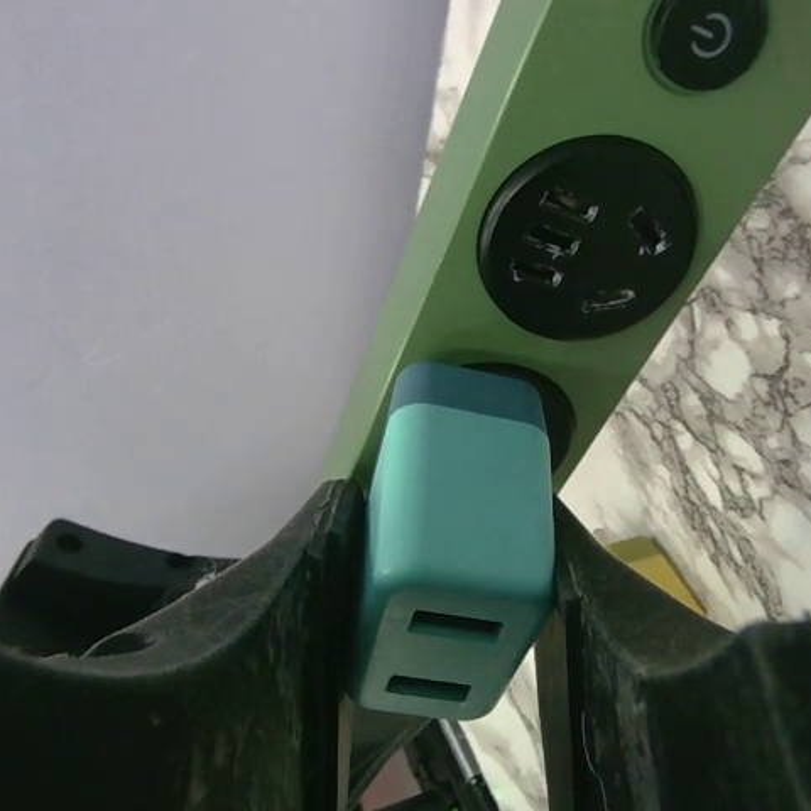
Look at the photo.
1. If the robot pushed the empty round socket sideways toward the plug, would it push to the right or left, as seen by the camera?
left
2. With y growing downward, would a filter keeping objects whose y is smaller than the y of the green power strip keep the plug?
no
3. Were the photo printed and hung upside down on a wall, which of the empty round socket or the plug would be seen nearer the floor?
the empty round socket
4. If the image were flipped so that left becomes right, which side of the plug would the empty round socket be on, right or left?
left
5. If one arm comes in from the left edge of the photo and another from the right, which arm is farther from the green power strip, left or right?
left
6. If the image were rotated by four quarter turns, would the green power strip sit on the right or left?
right
